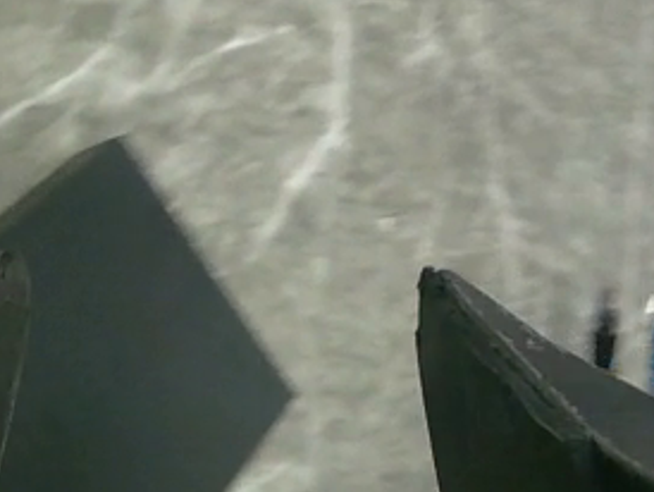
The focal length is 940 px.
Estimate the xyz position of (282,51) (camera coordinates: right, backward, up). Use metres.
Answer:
(-0.017, -0.357, 0.075)

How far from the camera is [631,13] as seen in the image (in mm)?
608

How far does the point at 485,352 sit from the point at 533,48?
419 millimetres

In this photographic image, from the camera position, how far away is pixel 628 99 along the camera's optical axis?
22.80 inches

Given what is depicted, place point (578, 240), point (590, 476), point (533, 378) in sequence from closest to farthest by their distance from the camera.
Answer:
1. point (590, 476)
2. point (533, 378)
3. point (578, 240)

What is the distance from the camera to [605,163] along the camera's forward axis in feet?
1.77

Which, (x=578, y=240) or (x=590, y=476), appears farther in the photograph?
(x=578, y=240)

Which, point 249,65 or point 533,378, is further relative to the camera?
point 249,65

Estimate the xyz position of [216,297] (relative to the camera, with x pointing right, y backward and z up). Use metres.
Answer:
(-0.033, -0.280, -0.015)

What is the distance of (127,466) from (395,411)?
144mm

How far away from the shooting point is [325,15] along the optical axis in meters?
0.38

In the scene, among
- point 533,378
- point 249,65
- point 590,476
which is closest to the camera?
point 590,476

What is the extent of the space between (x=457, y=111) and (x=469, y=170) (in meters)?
0.03

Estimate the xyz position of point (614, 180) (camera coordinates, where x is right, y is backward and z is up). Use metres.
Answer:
(0.163, -0.545, 0.038)

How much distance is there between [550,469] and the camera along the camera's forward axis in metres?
0.09

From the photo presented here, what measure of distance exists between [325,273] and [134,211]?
10.7cm

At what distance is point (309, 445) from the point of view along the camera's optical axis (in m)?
0.33

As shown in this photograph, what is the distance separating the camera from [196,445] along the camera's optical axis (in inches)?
10.46

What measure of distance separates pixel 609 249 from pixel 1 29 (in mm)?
364

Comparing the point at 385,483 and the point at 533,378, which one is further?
the point at 385,483

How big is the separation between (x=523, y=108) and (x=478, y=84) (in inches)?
1.61

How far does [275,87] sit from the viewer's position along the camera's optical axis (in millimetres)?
350

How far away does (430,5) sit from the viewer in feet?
1.44
